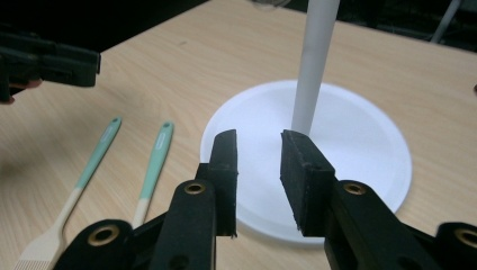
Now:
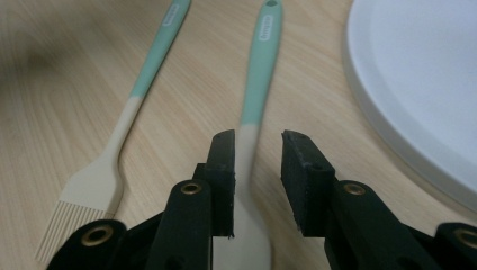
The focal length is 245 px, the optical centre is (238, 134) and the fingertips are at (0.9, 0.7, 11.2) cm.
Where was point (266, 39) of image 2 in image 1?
[159, 148]
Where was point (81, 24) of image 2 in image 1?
[46, 141]
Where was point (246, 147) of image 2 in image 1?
[141, 212]
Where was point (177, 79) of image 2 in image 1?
[106, 174]
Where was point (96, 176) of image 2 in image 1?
[46, 241]
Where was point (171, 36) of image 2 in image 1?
[105, 147]
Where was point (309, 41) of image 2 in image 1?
[186, 146]
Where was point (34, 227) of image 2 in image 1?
out of view
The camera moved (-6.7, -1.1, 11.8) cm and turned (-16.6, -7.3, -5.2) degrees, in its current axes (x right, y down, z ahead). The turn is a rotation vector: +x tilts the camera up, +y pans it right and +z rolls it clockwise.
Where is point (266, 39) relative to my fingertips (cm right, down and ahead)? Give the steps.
In image 1: (159, 148)
Lens distortion: small
With the camera's turn undone = (159, 148) rotated by (16.6, 7.3, 5.2) degrees = (193, 71)
Shift in x = 193 − 266 = -73 px
Pixels from centre = 193 − 238 = -45 px
Depth = (focal length × move right − pixels from centre × move ahead) ÷ shift = (245 × (-6.7) − (-45) × 11.8) ÷ (-73) = (-1641.5 − (-531)) ÷ (-73) = -1110.5 ÷ (-73) = 15.2 cm
Right of the camera = (x − centre x) × depth ÷ focal length = (266 − 238) × 15.2 ÷ 245 = 1.7 cm
Down from the camera = (y − centre y) × depth ÷ focal length = (39 − 134) × 15.2 ÷ 245 = -5.9 cm
From the fingertips = (right, down, depth) − fingertips = (1.7, -5.9, 15.2) − (0.9, 0.7, 11.2) = (0.8, -6.6, 4.0) cm
Is that point where the fingertips would close? no
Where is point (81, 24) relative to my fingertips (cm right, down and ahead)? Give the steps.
In image 1: (46, 141)
Lens distortion: small
With the camera's turn undone = (46, 141) rotated by (16.6, 7.3, 5.2) degrees = (89, 55)
Shift in y = 55 − 24 = 31 px
Pixels from centre = 55 − 134 = -79 px
Depth = (focal length × move down − pixels from centre × move ahead) ÷ shift = (245 × (-1.1) − (-79) × 11.8) ÷ 31 = (-269.5 − (-932.2)) ÷ 31 = 662.7 ÷ 31 = 21.4 cm
Right of the camera ≈ -13.8 cm
Down from the camera ≈ -9.8 cm
From the fingertips = (right, down, depth) − fingertips = (-13.8, -9.8, 21.4) − (0.9, 0.7, 11.2) = (-14.7, -10.5, 10.2) cm
Is that point where the fingertips would close? no
